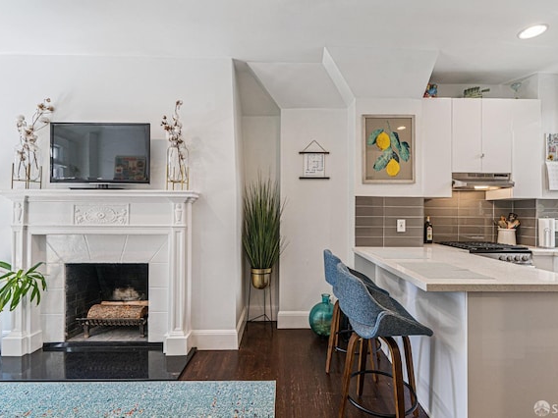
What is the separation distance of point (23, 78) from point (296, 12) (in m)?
2.45

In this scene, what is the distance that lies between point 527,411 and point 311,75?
2856 mm

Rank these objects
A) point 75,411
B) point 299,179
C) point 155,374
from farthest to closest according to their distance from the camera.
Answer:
1. point 299,179
2. point 155,374
3. point 75,411

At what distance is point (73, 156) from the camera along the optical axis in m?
2.82

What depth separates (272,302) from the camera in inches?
143

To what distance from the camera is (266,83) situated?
10.6ft

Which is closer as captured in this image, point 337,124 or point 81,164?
point 81,164

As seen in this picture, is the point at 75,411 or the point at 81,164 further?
the point at 81,164

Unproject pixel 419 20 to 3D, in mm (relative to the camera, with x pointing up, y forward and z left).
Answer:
(1335, 2325, -997)

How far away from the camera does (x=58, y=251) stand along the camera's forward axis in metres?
2.87

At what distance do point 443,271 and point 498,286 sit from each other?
12.4 inches

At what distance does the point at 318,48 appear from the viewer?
279cm

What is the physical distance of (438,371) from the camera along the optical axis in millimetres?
1782

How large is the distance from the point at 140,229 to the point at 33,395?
1283 millimetres

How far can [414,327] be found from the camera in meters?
1.56

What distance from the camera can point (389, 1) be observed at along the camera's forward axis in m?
2.12

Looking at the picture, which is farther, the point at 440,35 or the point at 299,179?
the point at 299,179

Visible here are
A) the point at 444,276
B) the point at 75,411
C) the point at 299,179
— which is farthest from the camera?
the point at 299,179

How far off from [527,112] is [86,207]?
13.3 feet

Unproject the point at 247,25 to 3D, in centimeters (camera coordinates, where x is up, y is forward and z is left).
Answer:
(135, 244, 23)

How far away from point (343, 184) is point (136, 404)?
100 inches

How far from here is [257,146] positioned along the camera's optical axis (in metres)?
3.63

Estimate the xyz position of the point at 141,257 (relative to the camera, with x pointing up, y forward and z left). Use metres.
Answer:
(-0.42, 2.87, 1.17)
